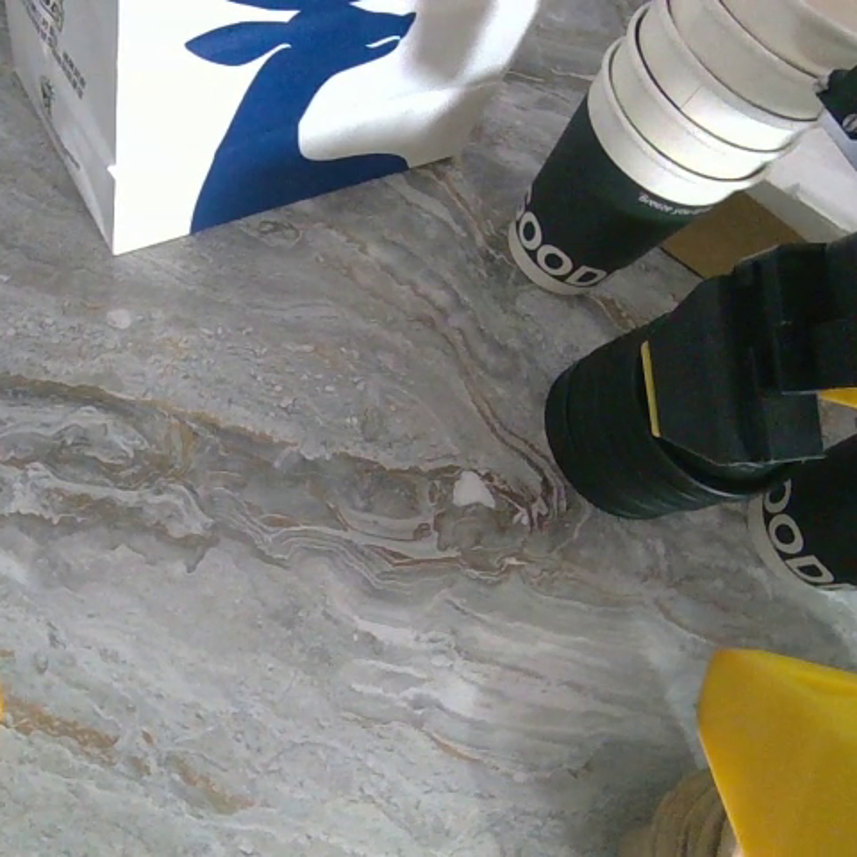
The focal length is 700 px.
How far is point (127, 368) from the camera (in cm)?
30.5
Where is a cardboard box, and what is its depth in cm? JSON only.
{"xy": [195, 115], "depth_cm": 26.7}
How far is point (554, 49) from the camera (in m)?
0.478
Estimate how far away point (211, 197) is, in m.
0.319
